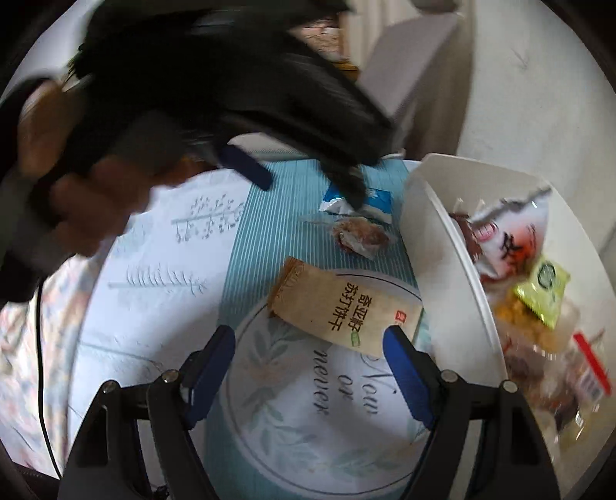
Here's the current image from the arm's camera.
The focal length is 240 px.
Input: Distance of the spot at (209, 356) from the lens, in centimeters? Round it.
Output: Approximately 8cm.
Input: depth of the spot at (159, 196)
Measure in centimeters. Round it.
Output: 32cm.
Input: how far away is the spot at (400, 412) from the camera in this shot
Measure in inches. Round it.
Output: 6in.
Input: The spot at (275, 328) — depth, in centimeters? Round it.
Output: 19cm.
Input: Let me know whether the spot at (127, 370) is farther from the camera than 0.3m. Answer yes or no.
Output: no
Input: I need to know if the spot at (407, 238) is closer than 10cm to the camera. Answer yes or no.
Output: no
